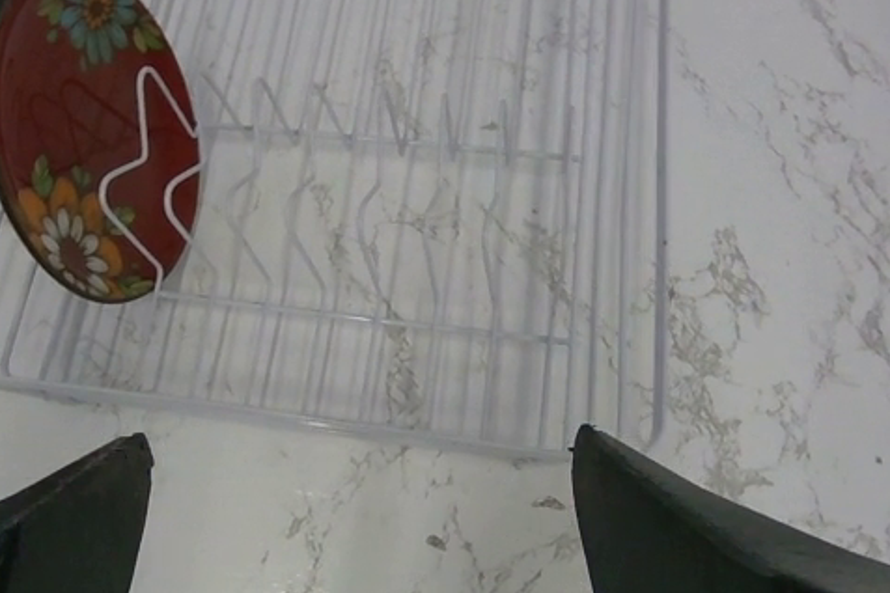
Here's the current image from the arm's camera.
> How far are the gripper fingertips from the red floral plate at [71, 40]? Write numbers in words.
Twenty-nine centimetres
> Compute the distance along the gripper's forward axis from the finger tips to the teal flower at [97, 13]. Write numbers in words.
Twenty-seven centimetres
> what sideways move puts the gripper in line with the teal flower at [97, 13]? Write numbers in words.
Thirteen centimetres to the left
